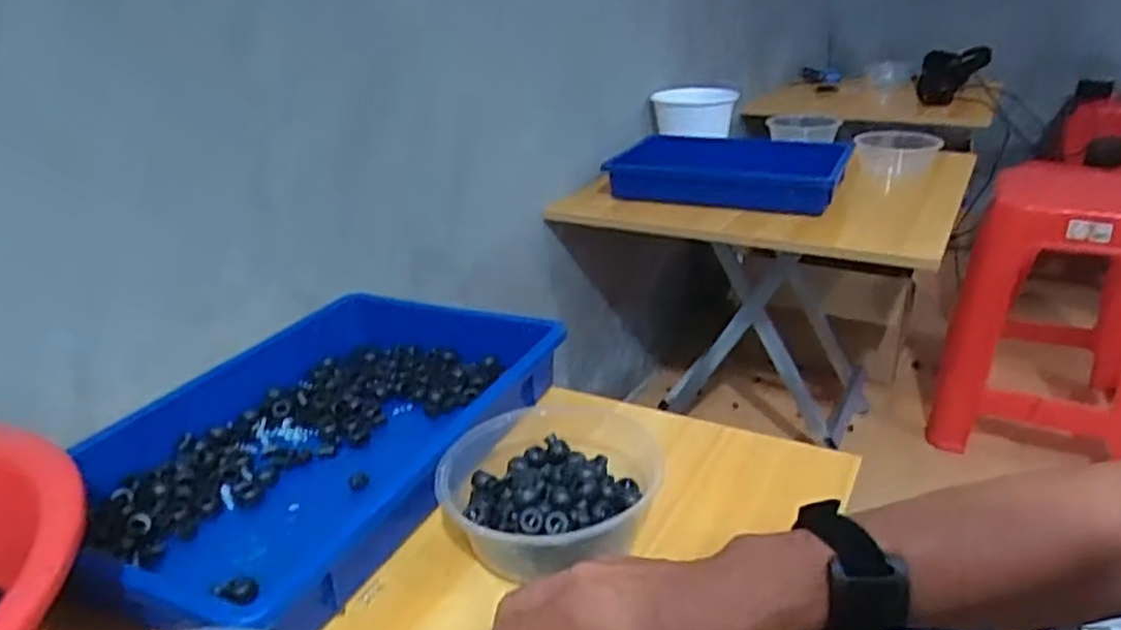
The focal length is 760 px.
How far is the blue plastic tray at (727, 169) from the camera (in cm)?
127.2
